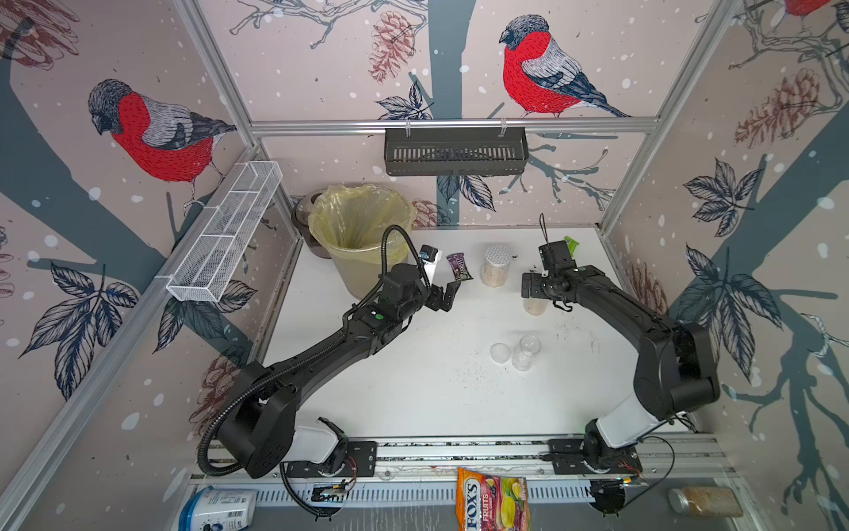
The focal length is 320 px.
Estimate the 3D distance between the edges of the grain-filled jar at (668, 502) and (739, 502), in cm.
12.9
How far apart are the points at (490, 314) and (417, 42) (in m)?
0.781
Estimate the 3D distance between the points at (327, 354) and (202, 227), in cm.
48.6
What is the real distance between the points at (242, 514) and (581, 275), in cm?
83.2
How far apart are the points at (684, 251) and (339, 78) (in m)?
1.023
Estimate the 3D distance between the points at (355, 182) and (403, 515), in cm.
94.9
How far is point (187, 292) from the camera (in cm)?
68.1
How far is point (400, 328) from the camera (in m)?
0.637
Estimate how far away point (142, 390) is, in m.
0.629
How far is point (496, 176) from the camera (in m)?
1.131
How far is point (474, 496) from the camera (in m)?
0.680
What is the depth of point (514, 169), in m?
0.933
